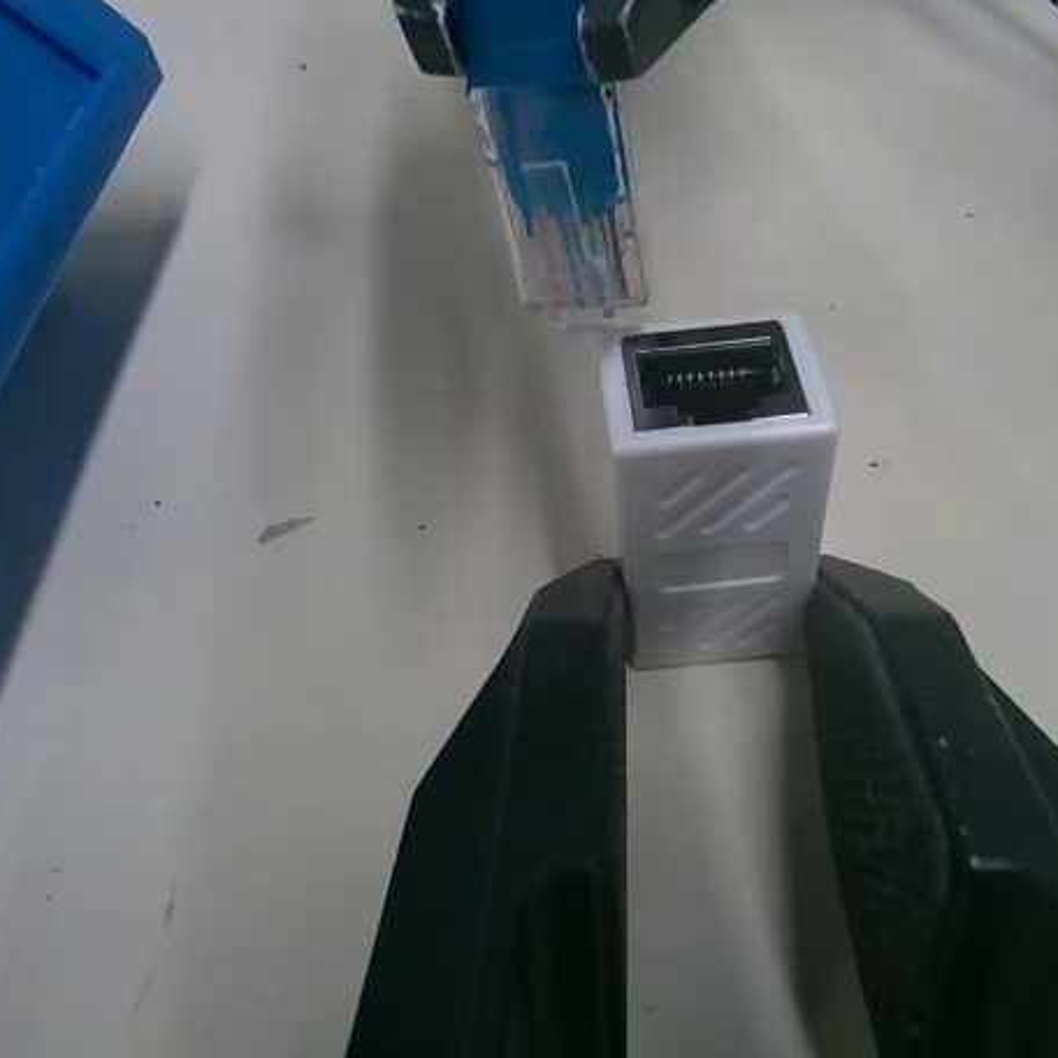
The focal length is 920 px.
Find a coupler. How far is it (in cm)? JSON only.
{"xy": [720, 481], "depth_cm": 8.4}
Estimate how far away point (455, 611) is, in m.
0.109
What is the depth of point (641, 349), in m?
0.088
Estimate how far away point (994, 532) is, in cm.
11.4
